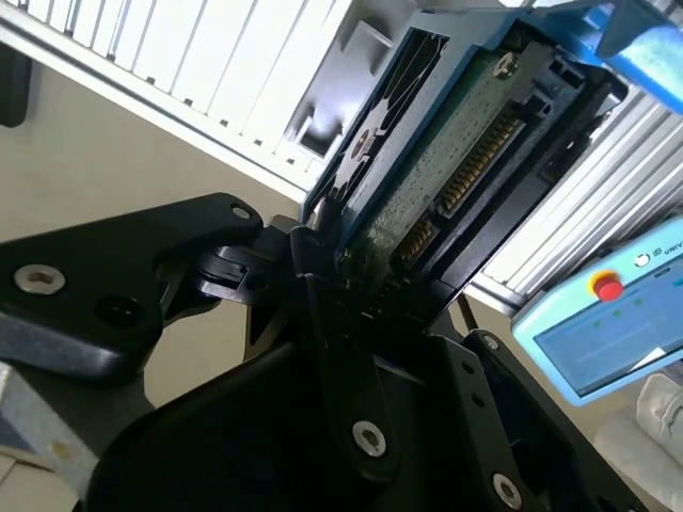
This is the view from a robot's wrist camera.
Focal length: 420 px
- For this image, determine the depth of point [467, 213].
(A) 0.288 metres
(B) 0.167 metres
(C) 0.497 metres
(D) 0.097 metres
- (D)
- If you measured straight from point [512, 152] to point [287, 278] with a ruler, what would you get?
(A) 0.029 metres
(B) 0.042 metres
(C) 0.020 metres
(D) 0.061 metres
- (D)
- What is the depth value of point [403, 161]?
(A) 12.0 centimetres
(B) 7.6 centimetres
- (A)
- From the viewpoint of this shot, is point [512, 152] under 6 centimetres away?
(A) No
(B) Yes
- (A)
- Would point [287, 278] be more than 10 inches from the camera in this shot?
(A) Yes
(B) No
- (B)
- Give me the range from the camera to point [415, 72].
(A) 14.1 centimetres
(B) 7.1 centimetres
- (A)
